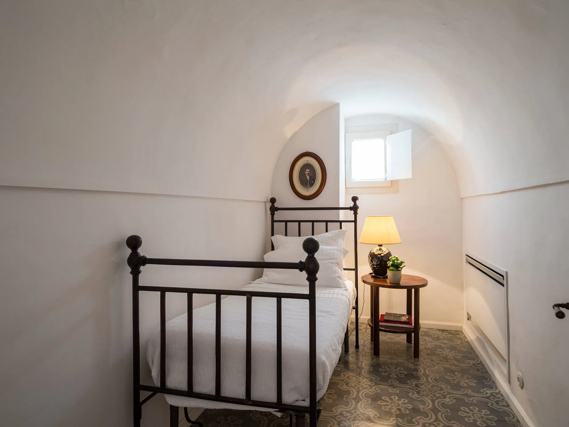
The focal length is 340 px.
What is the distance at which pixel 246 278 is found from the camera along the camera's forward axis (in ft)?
9.76

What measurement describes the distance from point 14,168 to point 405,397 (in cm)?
251

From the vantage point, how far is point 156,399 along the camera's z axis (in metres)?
1.80

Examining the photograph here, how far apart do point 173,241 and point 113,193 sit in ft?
1.70

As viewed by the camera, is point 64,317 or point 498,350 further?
point 498,350

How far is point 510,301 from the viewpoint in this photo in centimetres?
223

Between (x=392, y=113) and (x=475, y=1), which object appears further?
(x=392, y=113)

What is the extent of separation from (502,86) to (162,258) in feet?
6.75

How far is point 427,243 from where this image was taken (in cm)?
373

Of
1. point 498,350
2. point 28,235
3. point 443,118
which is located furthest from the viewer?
point 443,118

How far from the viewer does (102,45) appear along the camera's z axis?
4.25ft

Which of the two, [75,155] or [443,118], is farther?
[443,118]

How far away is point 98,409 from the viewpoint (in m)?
1.45

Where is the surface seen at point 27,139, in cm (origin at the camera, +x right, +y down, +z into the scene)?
(-84, -24, 114)

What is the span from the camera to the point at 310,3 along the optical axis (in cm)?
175

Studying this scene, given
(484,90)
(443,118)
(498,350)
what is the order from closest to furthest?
(484,90)
(498,350)
(443,118)

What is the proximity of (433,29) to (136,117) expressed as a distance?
5.41 ft

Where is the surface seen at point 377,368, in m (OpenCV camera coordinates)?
(0.75, 1.25, 2.77)

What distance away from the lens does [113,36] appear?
1315 mm

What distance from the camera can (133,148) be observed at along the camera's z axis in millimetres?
1621

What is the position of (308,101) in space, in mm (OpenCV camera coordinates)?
(214, -1003, 3093)

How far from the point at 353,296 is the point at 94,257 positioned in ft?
6.96

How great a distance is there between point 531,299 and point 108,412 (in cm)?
219
